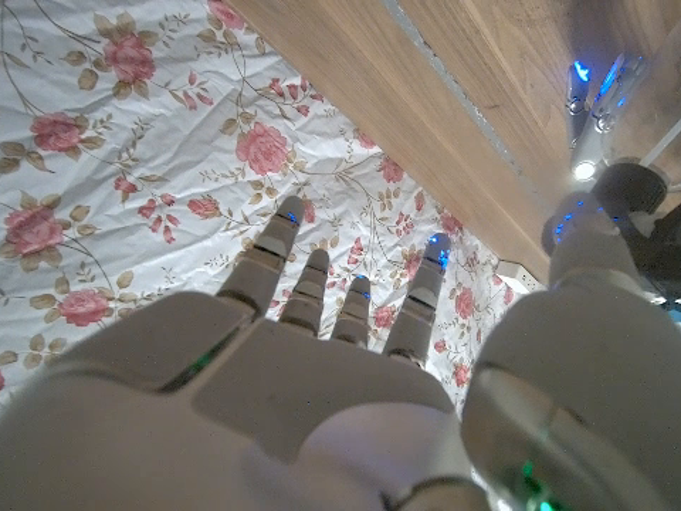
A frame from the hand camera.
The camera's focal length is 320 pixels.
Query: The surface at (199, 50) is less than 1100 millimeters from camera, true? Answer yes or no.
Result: Yes
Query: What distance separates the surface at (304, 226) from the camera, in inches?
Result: Approximately 23.6 inches
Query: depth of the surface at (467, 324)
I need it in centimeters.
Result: Approximately 78.1 centimeters
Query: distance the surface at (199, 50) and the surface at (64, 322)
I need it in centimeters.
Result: Approximately 39.3 centimeters
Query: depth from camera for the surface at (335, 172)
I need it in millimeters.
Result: Approximately 624 millimeters
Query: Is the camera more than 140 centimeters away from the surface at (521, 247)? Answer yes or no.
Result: No
